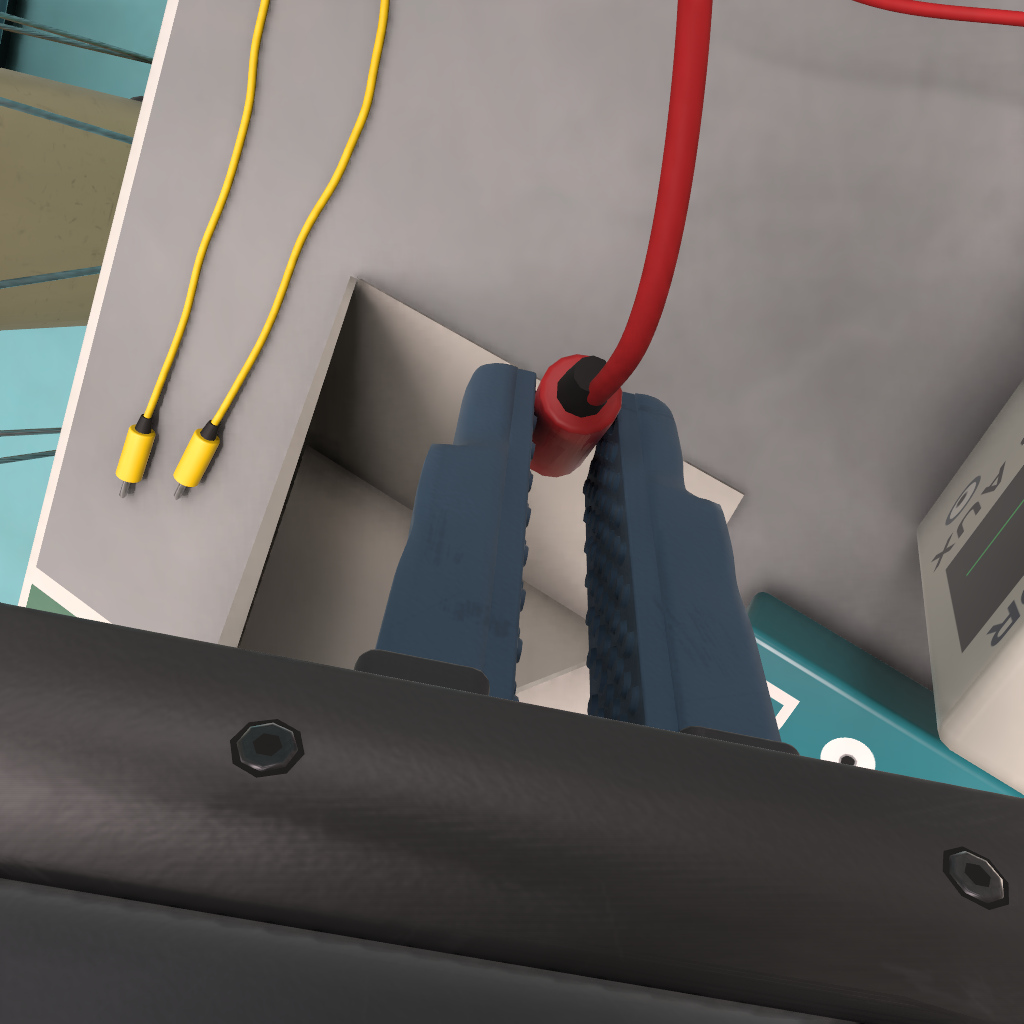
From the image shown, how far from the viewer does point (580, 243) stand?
1.152ft

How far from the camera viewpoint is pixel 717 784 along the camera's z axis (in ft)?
0.213

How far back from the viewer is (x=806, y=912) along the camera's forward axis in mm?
58

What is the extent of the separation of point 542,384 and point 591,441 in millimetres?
13

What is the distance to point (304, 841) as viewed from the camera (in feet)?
0.178

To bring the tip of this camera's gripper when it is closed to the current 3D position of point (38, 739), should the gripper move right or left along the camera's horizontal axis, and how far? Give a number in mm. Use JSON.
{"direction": "left", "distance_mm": 38}

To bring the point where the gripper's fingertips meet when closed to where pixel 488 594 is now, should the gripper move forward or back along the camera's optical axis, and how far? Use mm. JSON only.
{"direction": "back", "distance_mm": 56}

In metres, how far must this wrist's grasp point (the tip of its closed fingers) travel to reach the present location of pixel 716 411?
0.208

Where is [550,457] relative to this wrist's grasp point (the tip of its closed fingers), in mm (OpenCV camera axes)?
(-2, 5, -3)

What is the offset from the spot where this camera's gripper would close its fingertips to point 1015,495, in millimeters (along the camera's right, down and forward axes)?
(119, 10, 72)

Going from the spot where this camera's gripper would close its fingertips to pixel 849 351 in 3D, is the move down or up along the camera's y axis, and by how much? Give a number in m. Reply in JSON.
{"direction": "up", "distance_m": 0.044}

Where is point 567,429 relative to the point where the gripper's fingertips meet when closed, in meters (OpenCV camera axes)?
(0.000, 0.002, -0.018)

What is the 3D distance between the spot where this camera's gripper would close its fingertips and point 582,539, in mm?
227

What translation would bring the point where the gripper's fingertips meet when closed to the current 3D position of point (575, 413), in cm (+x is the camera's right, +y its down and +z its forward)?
(0.1, -0.1, -1.8)

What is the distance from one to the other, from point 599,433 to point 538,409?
0.010 metres

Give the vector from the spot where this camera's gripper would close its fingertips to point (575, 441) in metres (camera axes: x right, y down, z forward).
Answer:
(0.001, 0.003, -0.014)

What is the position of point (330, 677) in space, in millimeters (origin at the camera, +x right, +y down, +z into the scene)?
(-13, 12, 65)

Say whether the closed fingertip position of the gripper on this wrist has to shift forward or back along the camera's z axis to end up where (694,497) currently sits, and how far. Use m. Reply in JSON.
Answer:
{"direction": "back", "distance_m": 0.030}

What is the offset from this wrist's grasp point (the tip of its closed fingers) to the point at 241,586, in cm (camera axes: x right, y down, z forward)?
(-5.7, 2.7, 0.6)

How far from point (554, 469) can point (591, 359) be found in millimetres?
32
